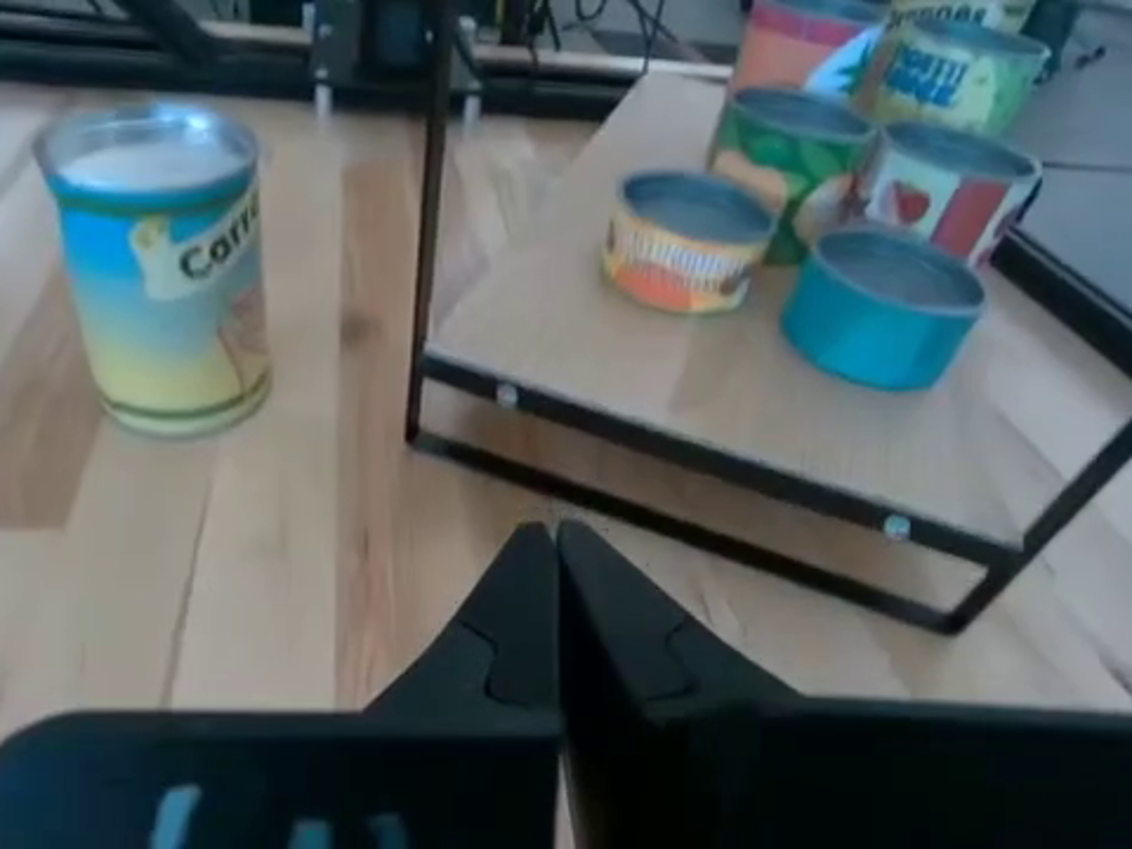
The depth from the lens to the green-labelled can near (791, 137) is 31.6 centimetres.
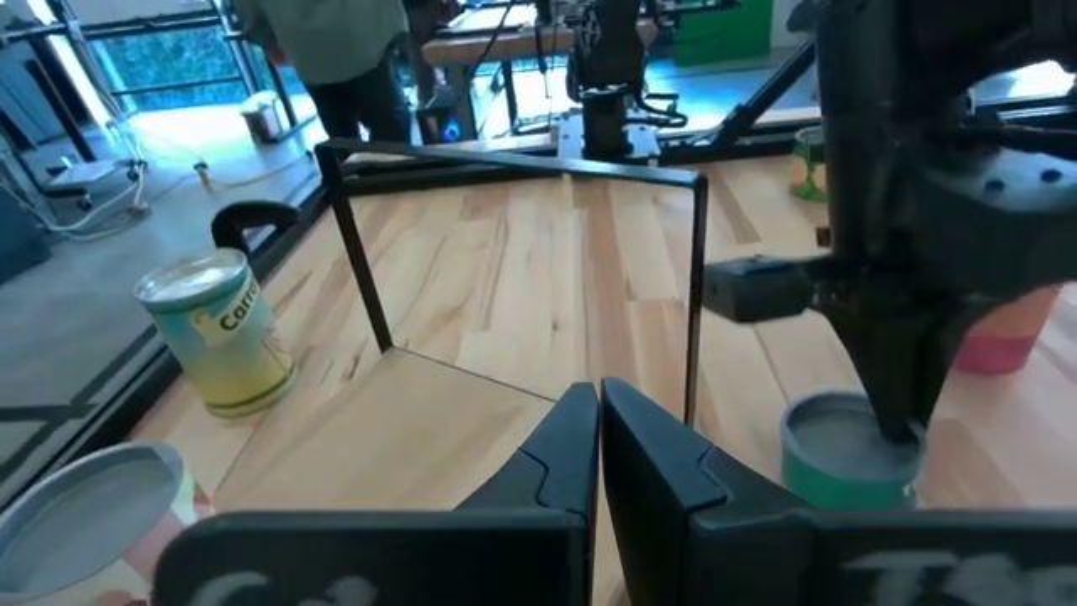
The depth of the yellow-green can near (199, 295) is 33.9 centimetres.
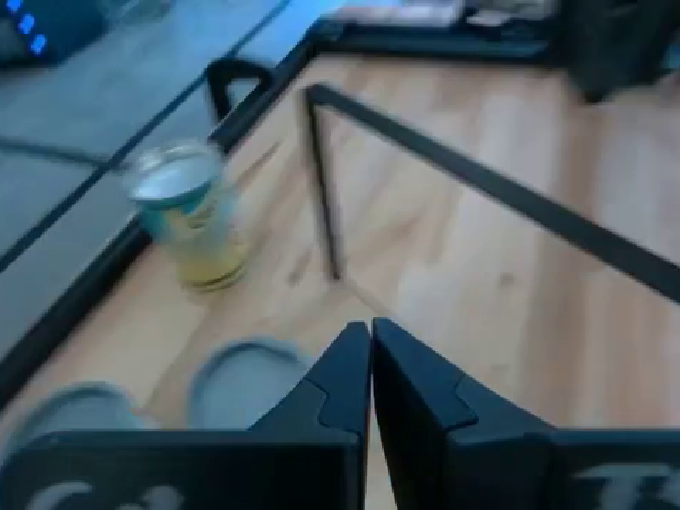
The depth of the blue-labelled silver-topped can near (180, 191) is 30.5 centimetres.
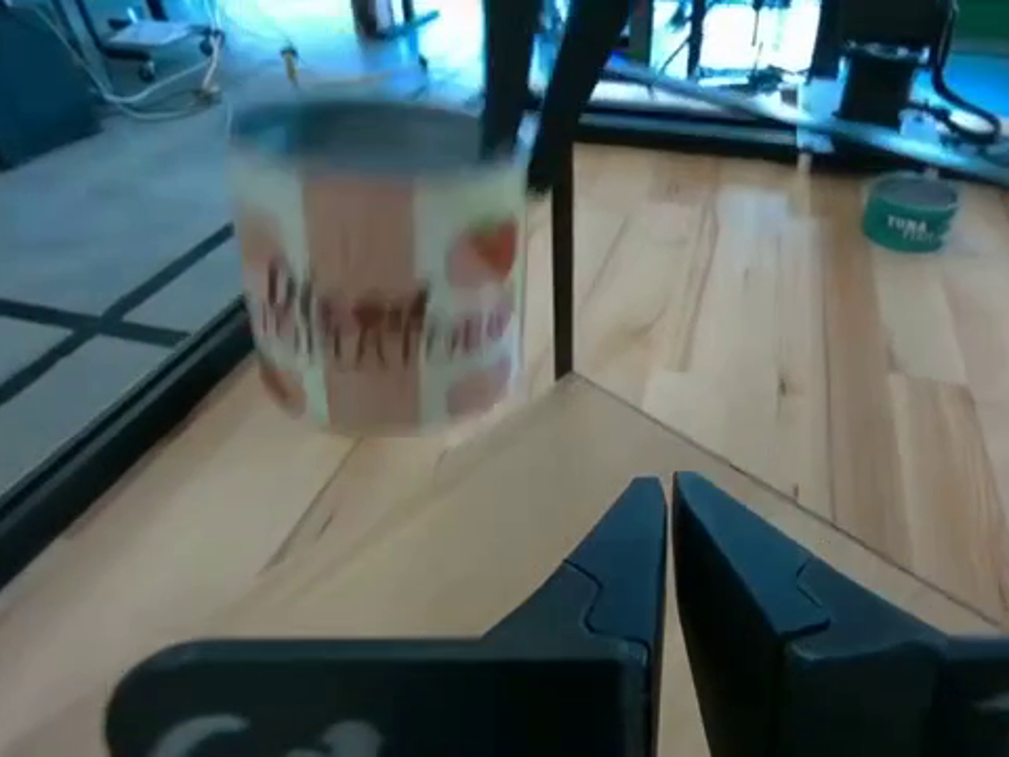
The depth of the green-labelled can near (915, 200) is 49.2 centimetres.
